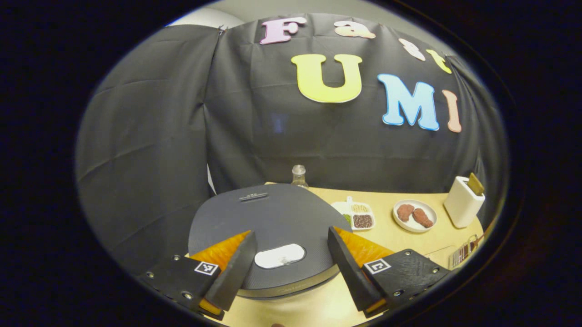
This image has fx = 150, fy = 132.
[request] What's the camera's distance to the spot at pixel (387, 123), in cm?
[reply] 57.5
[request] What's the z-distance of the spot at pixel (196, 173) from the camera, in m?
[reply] 0.680
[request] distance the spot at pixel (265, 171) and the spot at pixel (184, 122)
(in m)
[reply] 0.566
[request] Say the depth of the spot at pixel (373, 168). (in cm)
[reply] 68.2
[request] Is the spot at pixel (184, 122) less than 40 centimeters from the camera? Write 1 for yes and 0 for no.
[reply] 0
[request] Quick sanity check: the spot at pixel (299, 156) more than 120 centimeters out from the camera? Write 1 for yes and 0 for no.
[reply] 0
